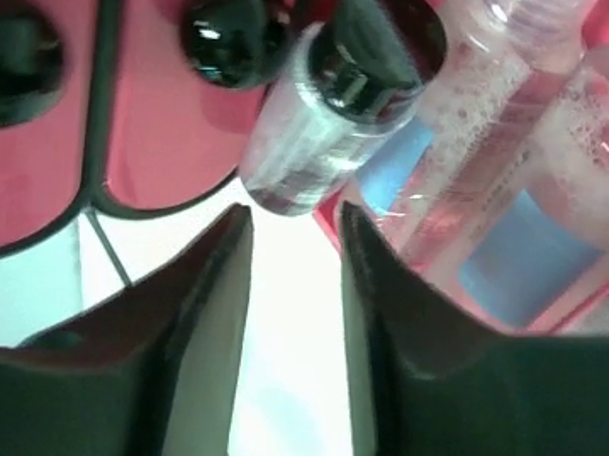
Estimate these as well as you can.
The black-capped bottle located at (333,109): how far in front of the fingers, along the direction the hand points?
approx. 0.027 m

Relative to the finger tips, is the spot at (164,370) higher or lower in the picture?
lower

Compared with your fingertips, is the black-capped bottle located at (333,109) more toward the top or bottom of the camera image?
top

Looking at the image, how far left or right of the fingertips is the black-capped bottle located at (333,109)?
right 0.008 m

